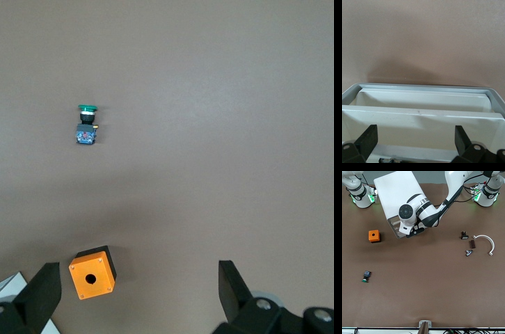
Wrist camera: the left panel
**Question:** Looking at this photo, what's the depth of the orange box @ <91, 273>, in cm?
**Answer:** It's 54.9 centimetres away.

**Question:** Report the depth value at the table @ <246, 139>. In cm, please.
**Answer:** I'd say 57.2 centimetres.

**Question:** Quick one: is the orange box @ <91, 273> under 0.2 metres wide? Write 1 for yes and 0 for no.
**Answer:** 1

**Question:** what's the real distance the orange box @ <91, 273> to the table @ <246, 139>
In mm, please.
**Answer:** Estimated: 426 millimetres.

